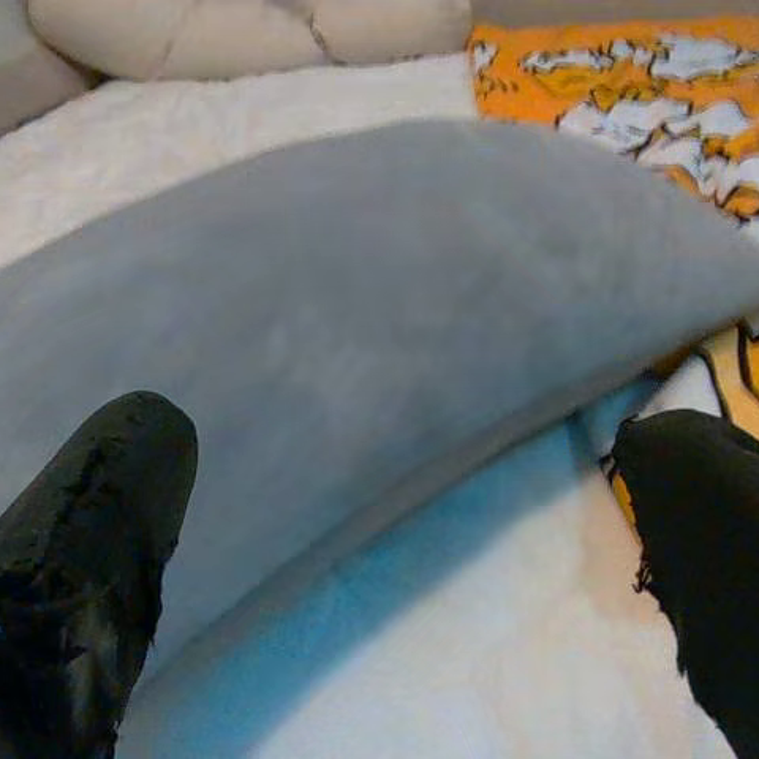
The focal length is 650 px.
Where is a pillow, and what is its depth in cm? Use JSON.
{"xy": [328, 301], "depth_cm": 22.9}
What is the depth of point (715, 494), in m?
0.080
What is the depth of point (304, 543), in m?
0.219
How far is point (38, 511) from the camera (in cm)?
6.8
